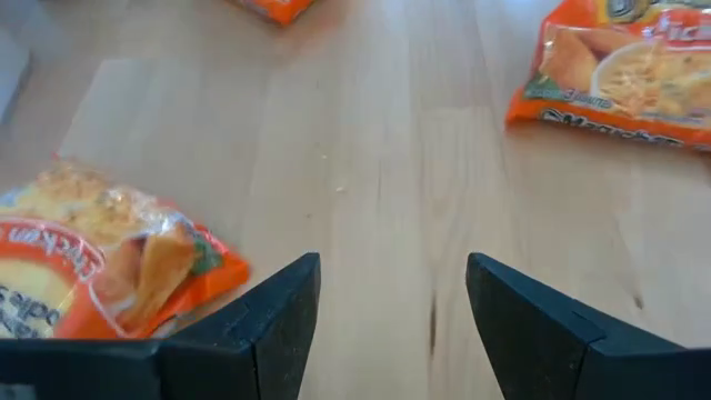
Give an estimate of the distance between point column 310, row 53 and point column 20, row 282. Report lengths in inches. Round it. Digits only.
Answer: 8
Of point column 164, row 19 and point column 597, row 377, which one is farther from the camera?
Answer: point column 164, row 19
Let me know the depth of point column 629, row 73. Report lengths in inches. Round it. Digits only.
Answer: 7
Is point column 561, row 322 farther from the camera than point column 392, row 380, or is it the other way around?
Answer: point column 392, row 380
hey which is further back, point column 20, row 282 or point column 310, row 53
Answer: point column 310, row 53
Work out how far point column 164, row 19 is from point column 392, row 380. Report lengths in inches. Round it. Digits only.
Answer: 13
